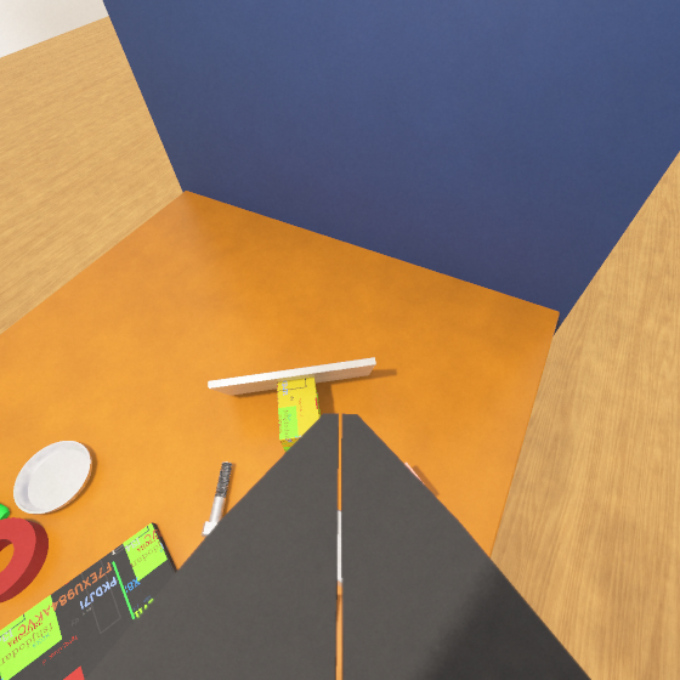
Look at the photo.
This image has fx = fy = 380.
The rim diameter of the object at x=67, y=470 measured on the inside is 3 in.
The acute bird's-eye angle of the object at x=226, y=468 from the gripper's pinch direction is 88°.
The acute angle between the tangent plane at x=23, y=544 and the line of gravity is 90°.
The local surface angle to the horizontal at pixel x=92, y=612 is 0°.
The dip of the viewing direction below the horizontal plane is 54°.
